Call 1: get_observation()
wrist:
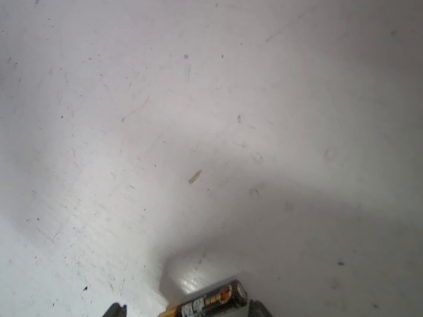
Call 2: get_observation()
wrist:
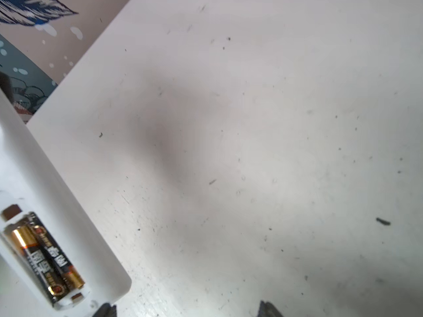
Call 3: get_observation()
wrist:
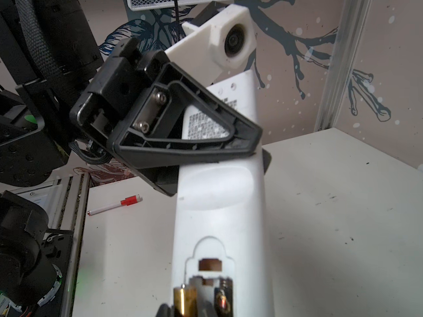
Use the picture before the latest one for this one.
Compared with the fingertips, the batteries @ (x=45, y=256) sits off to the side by 76 mm to the left.
